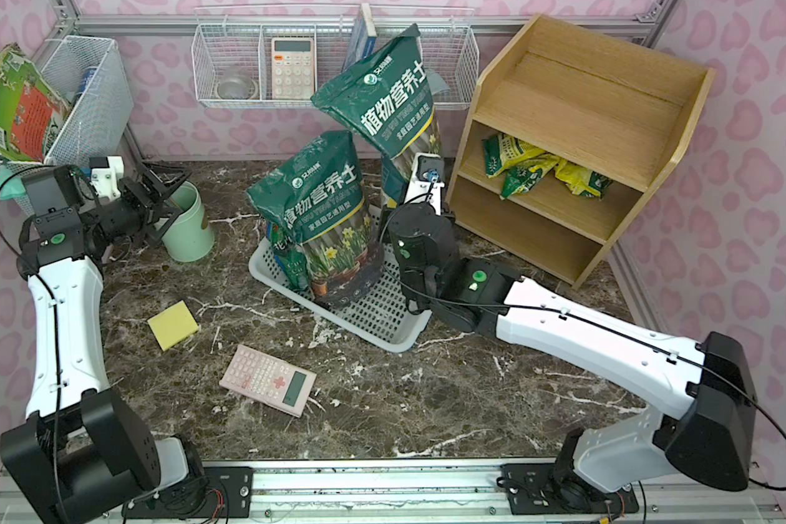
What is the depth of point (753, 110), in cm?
77.7
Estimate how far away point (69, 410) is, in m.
0.408
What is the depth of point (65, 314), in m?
0.475
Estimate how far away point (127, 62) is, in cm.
105.1
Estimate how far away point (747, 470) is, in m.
0.416
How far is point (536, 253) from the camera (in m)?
1.025
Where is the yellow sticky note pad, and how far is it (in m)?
(169, 327), 0.936 m
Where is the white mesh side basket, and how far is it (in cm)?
(98, 85), 89.0 cm
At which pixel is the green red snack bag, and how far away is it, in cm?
(20, 113), 74.4 cm
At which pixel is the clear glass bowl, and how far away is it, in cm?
(228, 88), 98.4 cm
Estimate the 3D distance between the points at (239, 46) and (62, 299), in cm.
66.6
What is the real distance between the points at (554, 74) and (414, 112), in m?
0.392
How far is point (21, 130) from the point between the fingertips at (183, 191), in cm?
27.3
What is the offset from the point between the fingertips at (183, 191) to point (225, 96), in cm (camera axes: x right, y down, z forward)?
1.6, -20.1, 21.8
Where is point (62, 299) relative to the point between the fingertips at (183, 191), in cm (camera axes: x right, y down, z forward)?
-3.6, 11.6, -27.7
